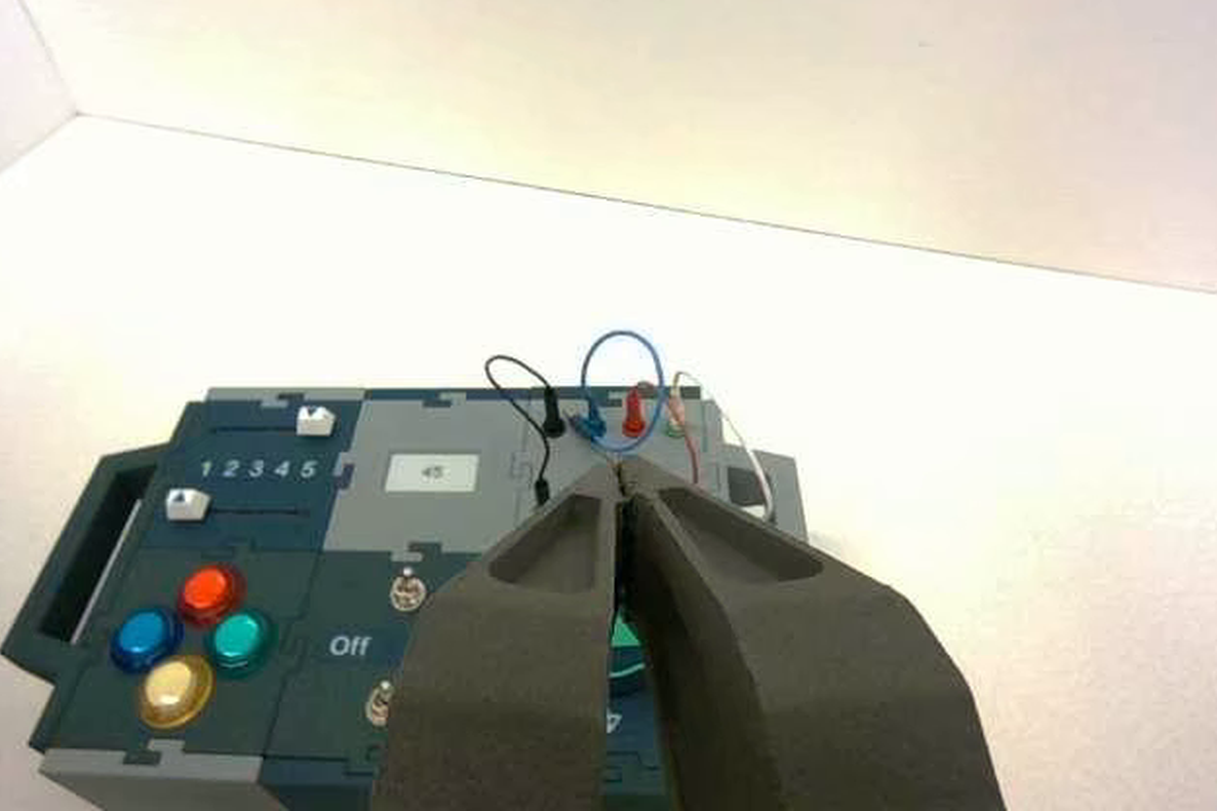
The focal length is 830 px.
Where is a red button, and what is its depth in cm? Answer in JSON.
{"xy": [211, 595], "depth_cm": 40.0}
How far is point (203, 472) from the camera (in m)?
0.46
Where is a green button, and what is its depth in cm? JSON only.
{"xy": [238, 640], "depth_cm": 38.3}
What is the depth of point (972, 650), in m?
0.44
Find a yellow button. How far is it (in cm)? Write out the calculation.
Location: (176, 689)
Edges: (141, 692), (211, 692)
Size in the image = 211 - 141 = 70 px
Real size: about 3.0 cm
Depth = focal length * real size / size in the image = 830 * 3.0 / 70 = 35.6 cm
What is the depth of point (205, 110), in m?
0.84
